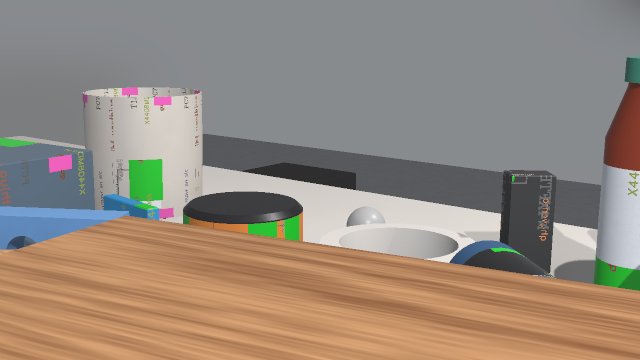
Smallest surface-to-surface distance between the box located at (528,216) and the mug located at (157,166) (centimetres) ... 27cm
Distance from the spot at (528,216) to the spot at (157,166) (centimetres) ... 30cm
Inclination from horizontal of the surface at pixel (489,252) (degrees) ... 14 degrees
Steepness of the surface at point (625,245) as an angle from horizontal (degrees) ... 90 degrees
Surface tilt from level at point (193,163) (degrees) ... 89 degrees
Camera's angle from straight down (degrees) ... 79 degrees
